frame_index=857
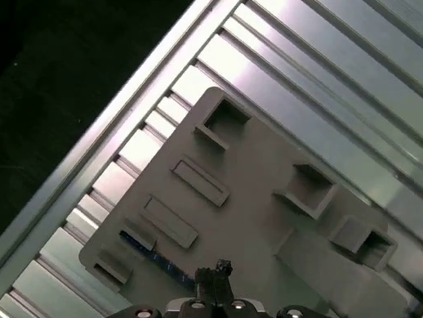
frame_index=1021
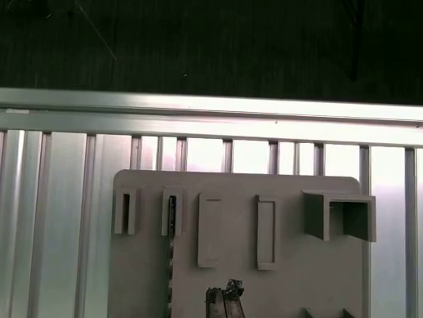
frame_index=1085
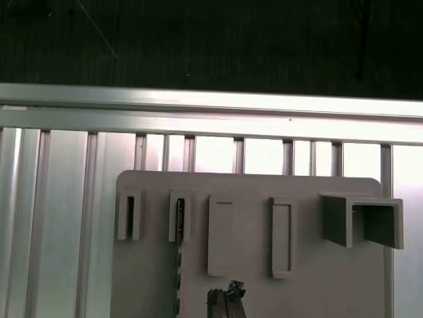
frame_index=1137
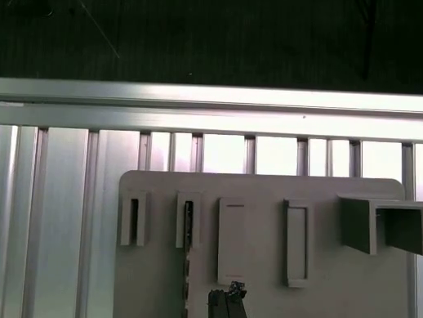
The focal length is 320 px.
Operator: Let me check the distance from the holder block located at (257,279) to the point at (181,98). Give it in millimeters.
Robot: About 143 millimetres.
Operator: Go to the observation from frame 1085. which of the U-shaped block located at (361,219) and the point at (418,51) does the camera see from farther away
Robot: The point at (418,51).
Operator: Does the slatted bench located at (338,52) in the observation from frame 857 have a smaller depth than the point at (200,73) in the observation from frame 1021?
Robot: Yes.
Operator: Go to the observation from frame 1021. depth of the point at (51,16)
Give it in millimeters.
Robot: About 1080 millimetres.
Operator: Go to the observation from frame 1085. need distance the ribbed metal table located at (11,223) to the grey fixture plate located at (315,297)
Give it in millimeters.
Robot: About 243 millimetres.
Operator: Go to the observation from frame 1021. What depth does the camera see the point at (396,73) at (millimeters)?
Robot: About 1126 millimetres.
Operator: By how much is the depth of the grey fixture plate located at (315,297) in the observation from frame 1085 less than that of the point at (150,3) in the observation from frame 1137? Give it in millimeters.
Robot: 819 millimetres.
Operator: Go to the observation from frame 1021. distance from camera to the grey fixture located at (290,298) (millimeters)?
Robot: About 270 millimetres.
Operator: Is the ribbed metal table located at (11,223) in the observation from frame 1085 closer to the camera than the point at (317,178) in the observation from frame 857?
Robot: Yes.
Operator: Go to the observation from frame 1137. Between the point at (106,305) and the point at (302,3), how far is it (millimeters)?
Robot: About 1140 millimetres.
